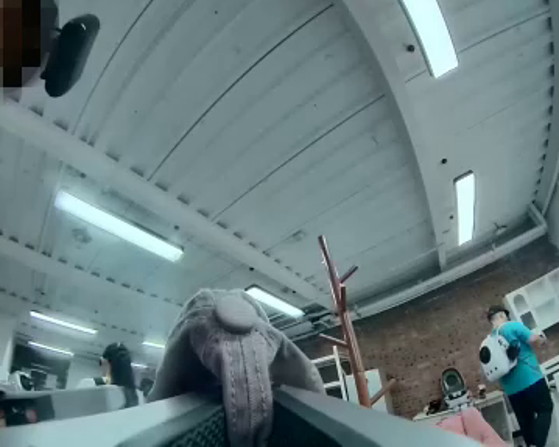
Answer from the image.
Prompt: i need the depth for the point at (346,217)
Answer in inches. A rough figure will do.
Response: The depth is 99 in.

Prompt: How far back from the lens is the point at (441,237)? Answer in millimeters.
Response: Approximately 2667 mm.

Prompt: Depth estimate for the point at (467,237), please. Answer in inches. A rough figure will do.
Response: 95 in, roughly.

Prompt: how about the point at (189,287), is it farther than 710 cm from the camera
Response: no

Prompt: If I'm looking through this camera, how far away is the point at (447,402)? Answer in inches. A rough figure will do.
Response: Roughly 85 in.

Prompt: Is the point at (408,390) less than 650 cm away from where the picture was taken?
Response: yes

